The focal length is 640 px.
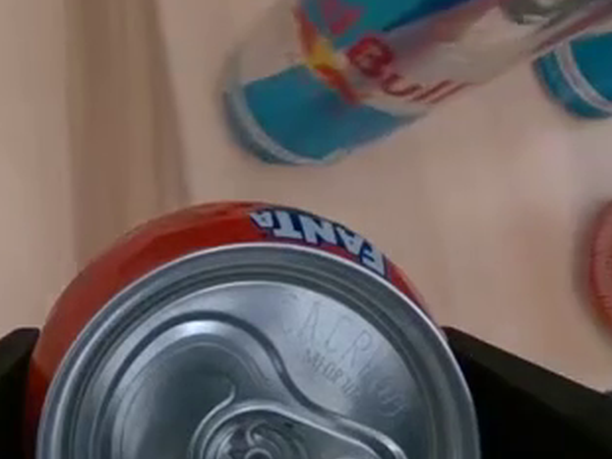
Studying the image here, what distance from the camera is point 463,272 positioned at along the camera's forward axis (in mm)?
252

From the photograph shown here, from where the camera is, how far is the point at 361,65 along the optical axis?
155mm

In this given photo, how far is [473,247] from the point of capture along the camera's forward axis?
256mm

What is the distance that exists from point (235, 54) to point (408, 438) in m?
0.168

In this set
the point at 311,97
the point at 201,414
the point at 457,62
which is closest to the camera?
the point at 201,414

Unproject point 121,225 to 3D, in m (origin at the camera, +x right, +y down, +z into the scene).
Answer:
(-0.102, -0.002, 0.342)

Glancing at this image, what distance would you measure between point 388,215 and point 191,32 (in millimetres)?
96

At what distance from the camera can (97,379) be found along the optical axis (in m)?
0.075

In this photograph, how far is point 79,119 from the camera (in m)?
0.340

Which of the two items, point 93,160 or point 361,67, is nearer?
point 361,67

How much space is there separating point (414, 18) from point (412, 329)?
7.6 cm

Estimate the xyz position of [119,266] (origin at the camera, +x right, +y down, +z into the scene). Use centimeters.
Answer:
(-2.5, 0.5, 8.2)

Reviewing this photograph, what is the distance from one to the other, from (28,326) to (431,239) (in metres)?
0.206

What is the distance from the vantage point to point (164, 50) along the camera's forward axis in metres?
0.216

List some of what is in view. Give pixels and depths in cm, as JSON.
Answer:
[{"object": "red fanta can", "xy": [258, 416], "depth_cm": 8.1}]

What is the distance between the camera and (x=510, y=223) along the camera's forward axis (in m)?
0.265

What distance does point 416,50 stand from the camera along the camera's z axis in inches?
5.67

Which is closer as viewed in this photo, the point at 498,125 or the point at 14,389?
the point at 14,389
